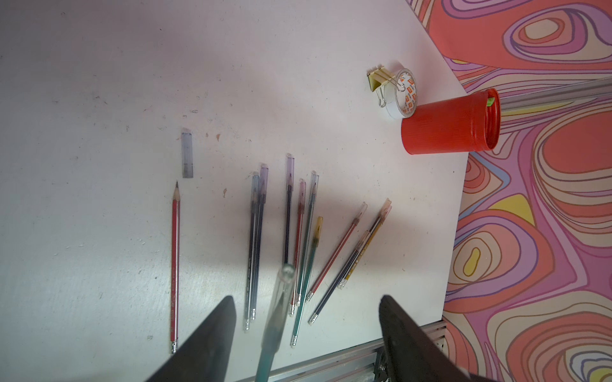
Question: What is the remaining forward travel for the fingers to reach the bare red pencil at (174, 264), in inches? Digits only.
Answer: 4.5

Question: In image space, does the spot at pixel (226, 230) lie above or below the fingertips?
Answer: above

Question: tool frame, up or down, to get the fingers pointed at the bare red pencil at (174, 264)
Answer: down

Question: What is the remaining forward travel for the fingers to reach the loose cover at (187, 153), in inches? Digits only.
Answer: 6.6

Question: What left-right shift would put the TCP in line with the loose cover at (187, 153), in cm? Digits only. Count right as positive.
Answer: -13.3

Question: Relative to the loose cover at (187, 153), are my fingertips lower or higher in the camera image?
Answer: lower

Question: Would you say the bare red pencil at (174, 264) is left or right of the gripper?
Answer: left

